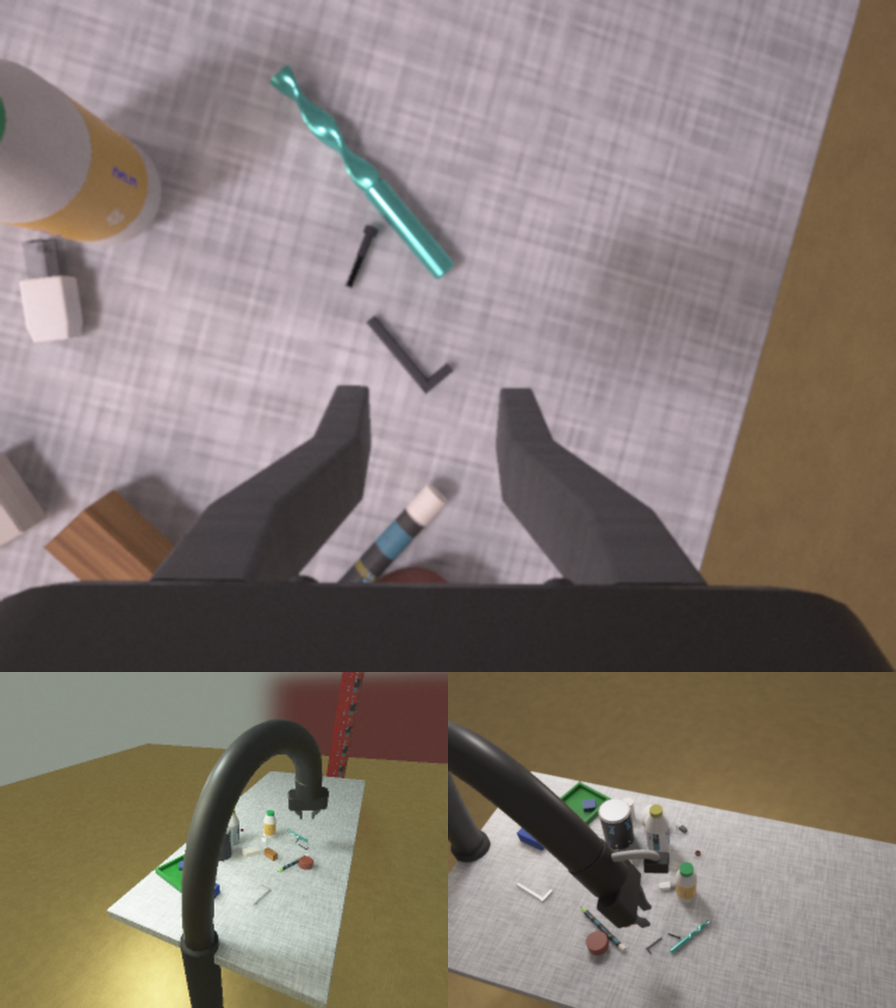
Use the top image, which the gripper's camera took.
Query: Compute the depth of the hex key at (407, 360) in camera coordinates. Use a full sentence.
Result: The hex key at (407, 360) lies at roughly 25.7cm from the camera.
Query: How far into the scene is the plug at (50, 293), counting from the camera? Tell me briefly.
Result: The plug at (50, 293) sits 23.0cm from the camera.
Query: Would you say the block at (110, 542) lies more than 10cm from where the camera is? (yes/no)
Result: yes
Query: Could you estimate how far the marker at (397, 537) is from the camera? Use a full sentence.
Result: The image puts the marker at (397, 537) at a depth of 25.2cm.
